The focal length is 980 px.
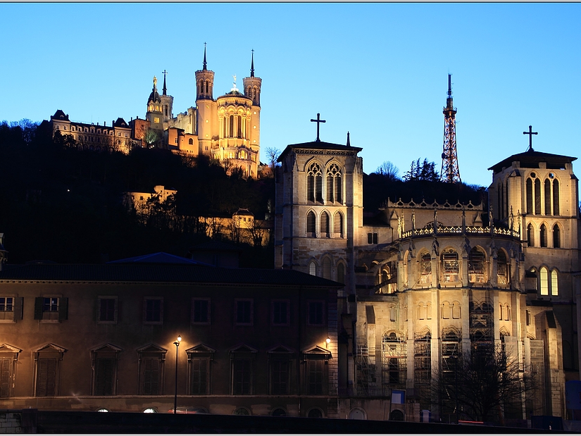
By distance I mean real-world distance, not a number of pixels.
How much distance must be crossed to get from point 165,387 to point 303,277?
1267cm

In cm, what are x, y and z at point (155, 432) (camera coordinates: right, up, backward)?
(-650, -1037, -4714)

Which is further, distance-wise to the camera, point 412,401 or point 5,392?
point 412,401

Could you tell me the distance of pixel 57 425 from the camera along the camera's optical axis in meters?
46.8

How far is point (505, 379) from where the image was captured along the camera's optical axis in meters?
73.8

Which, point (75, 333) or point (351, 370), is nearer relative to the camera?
point (75, 333)

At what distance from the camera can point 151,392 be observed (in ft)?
205

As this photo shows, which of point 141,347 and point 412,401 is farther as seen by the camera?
point 412,401

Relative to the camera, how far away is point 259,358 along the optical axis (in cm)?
6483

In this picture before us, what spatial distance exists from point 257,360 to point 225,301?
455 centimetres

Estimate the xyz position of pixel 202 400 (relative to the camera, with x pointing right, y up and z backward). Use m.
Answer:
(-5.67, -11.75, -62.85)

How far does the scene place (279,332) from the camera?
65756 mm

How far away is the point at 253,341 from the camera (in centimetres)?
6520

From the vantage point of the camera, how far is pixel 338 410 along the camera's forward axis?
6685 cm

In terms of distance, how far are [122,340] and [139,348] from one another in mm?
1171

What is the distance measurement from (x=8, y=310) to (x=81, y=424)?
707 inches

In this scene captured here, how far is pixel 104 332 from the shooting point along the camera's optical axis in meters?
63.2

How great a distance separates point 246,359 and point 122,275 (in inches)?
392

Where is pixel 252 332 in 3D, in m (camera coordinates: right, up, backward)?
(-2.55, -7.64, -65.33)

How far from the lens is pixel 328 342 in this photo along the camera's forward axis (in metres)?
66.2

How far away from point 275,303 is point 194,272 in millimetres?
5985
